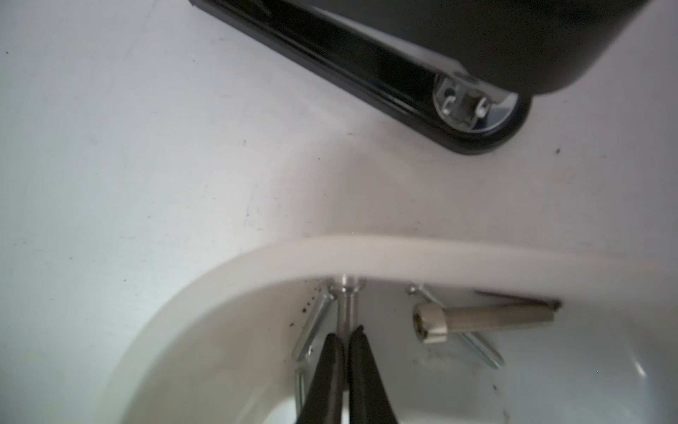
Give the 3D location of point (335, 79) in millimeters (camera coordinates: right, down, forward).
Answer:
(-1, -50, 97)

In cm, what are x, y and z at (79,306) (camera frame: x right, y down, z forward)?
(-13.3, 4.5, 12.1)

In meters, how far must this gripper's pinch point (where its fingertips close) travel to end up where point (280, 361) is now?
0.029

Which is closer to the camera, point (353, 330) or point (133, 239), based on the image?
point (353, 330)

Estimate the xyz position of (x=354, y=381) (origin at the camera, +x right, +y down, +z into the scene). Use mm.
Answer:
(5, 47, 71)

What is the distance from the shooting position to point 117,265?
0.118 meters

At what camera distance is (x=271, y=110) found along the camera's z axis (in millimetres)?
105

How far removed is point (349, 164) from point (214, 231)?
2.68 inches

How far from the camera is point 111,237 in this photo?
118mm

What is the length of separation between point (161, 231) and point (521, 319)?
15.6 cm

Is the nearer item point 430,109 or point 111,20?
point 430,109

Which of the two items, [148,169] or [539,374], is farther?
[148,169]

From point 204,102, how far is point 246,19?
3.8 cm

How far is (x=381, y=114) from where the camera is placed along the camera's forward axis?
99mm

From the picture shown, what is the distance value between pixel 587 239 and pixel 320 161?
0.105 metres

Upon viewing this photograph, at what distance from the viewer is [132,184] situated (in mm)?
116

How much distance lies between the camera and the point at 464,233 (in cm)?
9.4

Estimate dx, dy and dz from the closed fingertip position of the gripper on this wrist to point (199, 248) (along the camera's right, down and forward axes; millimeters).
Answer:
(-66, -34, 16)

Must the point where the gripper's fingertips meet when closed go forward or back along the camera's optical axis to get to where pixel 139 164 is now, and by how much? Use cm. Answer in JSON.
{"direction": "forward", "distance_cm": 2.0}

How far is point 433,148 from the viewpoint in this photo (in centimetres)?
9.5

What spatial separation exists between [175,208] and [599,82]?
18.0 centimetres

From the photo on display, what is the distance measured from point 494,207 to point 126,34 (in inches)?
7.26

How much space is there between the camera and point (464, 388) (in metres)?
0.091

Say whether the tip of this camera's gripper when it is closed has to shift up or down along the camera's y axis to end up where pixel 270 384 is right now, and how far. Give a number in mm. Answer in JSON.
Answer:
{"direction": "down", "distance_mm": 19}

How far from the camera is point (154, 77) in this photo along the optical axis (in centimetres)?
11.4
